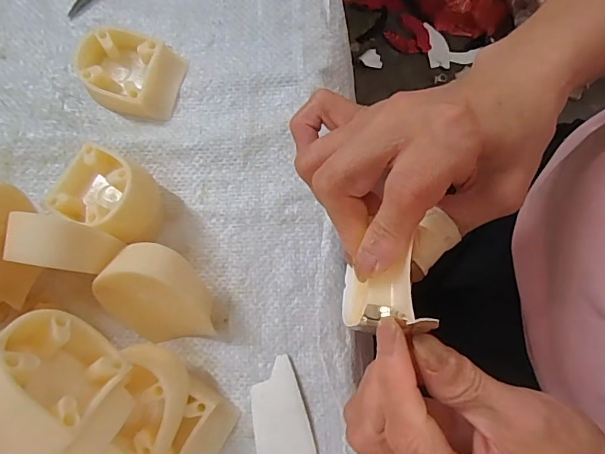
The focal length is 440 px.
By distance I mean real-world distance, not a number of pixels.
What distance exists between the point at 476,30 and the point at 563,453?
1087 mm

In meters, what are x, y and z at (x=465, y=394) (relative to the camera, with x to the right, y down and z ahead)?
(0.062, 0.064, 0.164)

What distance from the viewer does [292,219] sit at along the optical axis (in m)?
0.27

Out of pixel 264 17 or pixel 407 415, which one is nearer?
pixel 407 415

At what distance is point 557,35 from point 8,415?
281 millimetres

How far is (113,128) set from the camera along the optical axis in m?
0.29

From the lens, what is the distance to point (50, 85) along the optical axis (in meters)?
0.30

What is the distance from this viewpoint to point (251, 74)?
28.7cm

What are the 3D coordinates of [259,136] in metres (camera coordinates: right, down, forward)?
(-0.027, -0.057, 0.279)

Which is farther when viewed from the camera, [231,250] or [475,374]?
[231,250]

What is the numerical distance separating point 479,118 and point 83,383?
0.645ft

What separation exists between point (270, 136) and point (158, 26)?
112mm

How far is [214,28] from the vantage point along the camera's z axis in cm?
29.7

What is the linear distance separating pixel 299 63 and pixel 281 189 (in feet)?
0.28

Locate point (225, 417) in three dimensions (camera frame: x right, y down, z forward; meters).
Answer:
(-0.043, 0.107, 0.246)

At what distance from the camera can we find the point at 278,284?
26.2cm

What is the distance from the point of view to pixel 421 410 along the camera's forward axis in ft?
0.50

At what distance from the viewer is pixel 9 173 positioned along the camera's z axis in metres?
0.29

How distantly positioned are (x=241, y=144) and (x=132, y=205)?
0.08 metres

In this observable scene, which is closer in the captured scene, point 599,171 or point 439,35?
point 599,171

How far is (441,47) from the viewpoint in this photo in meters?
1.05

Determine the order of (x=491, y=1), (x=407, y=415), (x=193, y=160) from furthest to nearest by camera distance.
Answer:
(x=491, y=1), (x=193, y=160), (x=407, y=415)

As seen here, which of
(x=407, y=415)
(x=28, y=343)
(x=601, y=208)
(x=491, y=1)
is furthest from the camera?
(x=491, y=1)
